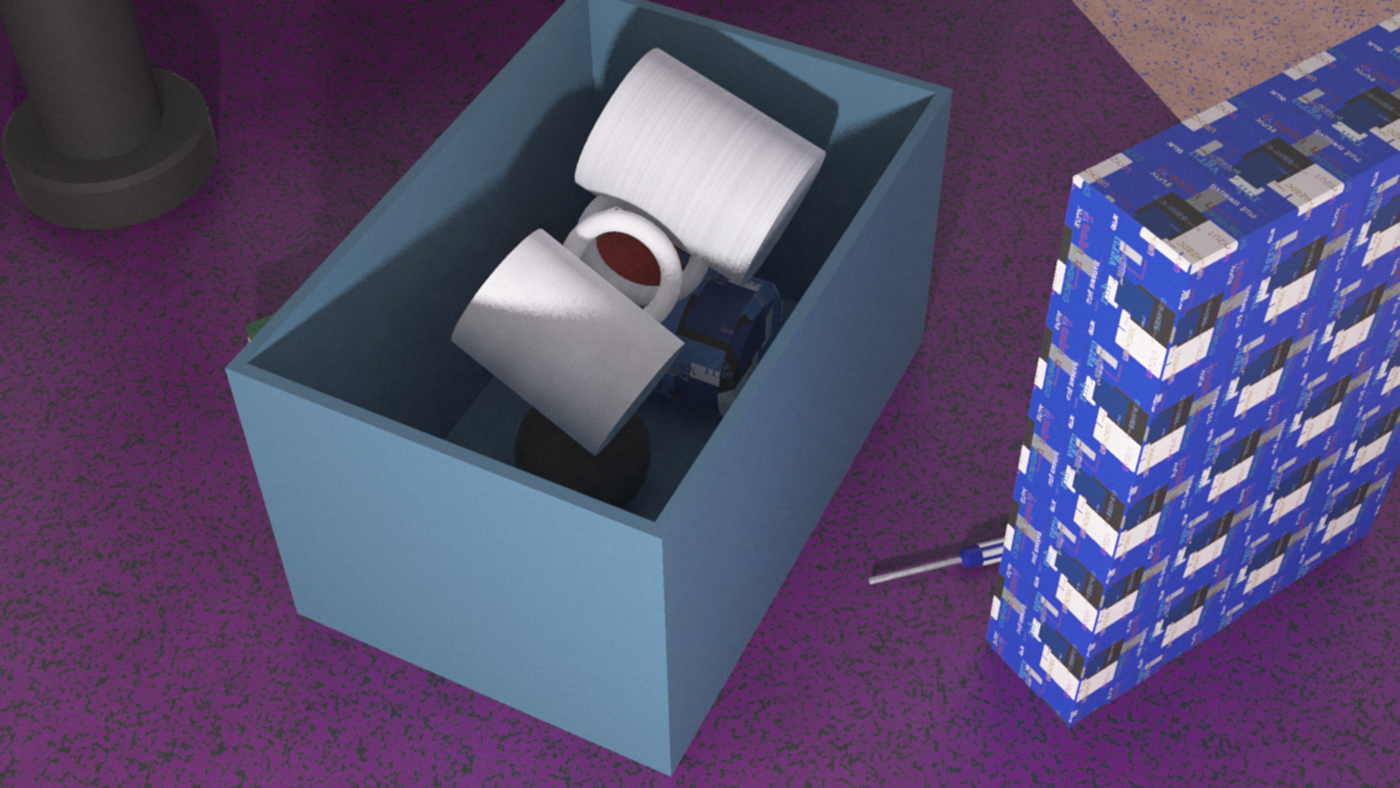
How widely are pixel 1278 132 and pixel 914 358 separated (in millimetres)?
342

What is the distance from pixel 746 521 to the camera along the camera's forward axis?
2.518 feet

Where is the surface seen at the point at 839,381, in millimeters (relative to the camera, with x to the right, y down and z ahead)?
(65, -6, 835)

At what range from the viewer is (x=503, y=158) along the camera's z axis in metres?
0.880

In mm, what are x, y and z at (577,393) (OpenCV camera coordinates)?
(-54, 0, 790)

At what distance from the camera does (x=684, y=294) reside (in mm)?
851

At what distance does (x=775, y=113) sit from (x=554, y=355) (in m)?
0.197

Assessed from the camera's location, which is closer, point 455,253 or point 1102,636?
point 1102,636

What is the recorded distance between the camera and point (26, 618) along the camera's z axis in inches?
33.60

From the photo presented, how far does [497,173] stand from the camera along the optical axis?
2.887 feet

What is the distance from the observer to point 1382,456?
823 mm

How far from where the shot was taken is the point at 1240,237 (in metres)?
0.607

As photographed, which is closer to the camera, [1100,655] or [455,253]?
[1100,655]

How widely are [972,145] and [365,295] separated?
17.18 inches

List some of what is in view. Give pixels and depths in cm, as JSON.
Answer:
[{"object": "box", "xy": [1209, 377], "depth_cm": 66.0}]

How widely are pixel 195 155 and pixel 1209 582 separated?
24.33 inches

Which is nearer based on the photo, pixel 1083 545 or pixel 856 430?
pixel 1083 545

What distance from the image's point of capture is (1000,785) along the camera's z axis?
78.8cm
